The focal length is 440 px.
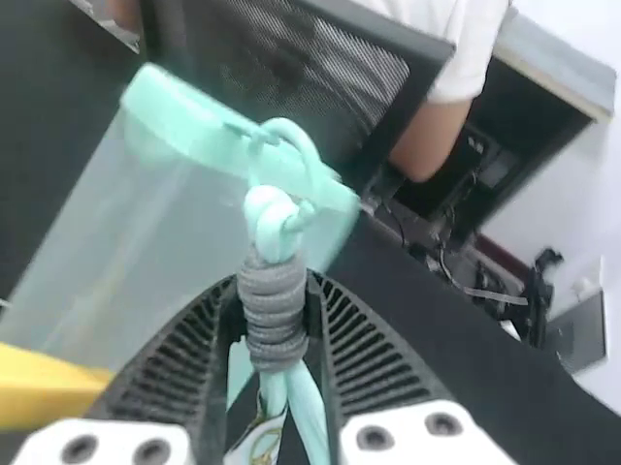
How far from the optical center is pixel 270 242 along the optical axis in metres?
0.112

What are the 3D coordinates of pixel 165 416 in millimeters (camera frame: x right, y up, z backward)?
(-29, -34, -83)

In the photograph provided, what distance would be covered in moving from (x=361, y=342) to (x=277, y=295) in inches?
1.08

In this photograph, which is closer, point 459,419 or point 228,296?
point 459,419

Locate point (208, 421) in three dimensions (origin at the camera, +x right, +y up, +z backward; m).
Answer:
(-0.022, -0.038, -0.088)

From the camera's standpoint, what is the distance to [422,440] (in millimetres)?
74

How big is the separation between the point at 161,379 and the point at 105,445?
0.020m

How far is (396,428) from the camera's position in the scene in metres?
0.076

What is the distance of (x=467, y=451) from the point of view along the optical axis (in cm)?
7.2

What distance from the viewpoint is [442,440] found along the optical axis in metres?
0.074

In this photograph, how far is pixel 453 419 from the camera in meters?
0.078

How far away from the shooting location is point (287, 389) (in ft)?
0.451

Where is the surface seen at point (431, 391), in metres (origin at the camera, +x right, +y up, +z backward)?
(0.022, -0.031, -0.086)

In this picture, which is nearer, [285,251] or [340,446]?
[340,446]

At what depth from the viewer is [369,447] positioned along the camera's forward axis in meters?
0.076

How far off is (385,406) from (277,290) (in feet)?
0.144

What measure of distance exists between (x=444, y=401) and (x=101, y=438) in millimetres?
60

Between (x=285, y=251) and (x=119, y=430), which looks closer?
(x=119, y=430)

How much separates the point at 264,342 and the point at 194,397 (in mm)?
39

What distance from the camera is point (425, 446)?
0.073 meters

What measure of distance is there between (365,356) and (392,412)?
0.018 meters
